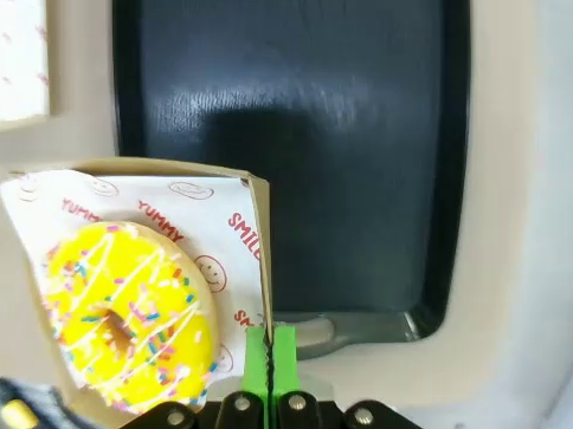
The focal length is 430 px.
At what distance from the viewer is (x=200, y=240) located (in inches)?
6.08

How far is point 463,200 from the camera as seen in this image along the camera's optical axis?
370mm

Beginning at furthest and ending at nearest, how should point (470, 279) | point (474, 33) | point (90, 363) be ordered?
1. point (470, 279)
2. point (474, 33)
3. point (90, 363)

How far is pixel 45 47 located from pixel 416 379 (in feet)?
1.65

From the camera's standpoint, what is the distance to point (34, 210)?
0.530 feet

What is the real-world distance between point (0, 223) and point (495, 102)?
0.50 metres

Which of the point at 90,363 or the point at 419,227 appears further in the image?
the point at 419,227

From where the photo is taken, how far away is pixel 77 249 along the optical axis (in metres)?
0.15

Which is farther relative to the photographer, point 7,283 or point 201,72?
point 7,283

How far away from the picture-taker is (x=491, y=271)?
39.1 cm

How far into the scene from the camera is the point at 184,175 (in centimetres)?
15.1

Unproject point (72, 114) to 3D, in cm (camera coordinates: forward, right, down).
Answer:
(35.3, -19.3, -9.4)

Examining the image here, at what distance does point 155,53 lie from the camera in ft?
1.09

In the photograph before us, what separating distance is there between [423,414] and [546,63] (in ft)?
4.51

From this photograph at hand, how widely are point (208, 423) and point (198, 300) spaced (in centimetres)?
6.4

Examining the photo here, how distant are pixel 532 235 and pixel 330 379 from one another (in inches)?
46.84

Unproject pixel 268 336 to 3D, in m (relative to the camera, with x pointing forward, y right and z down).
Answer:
(0.142, -0.006, 0.041)

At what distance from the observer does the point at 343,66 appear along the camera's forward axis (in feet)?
1.10

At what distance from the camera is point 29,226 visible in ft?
0.54

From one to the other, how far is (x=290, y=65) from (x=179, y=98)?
96mm

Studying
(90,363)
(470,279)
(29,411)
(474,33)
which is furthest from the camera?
(29,411)

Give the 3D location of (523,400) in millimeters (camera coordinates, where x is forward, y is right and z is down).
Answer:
(1525, 1028, 774)

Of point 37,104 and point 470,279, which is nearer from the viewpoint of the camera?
point 37,104
